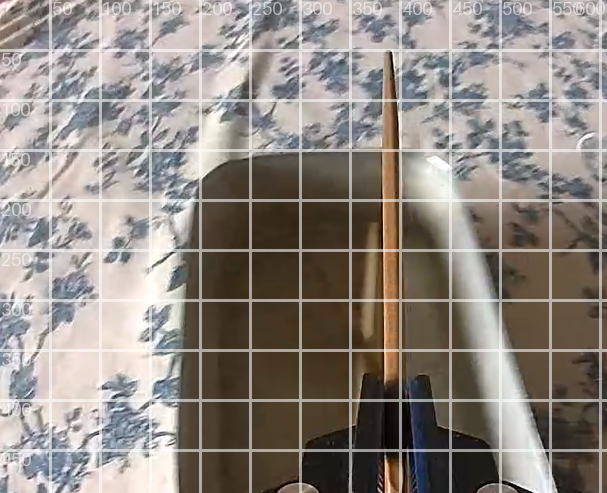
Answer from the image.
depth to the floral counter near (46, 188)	0.335 meters.
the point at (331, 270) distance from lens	0.276 meters.
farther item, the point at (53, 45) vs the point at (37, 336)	The point at (53, 45).
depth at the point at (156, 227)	0.307 meters.
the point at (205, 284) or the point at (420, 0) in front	The point at (205, 284).
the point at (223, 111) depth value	0.373 meters.
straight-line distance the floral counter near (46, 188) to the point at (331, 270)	0.204 meters.
